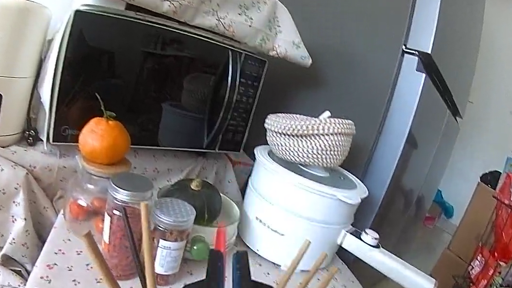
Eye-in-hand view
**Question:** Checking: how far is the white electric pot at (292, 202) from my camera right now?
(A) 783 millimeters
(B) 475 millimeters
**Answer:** (B)

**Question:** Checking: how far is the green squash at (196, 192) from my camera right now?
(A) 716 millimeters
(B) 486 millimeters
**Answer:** (B)

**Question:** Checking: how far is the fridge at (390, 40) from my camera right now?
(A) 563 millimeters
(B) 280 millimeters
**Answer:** (A)

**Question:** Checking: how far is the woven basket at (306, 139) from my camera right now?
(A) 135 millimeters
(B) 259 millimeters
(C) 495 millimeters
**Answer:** (C)

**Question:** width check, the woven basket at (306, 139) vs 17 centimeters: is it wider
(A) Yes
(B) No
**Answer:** (B)

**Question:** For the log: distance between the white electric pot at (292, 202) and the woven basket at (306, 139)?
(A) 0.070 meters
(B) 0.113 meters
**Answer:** (B)

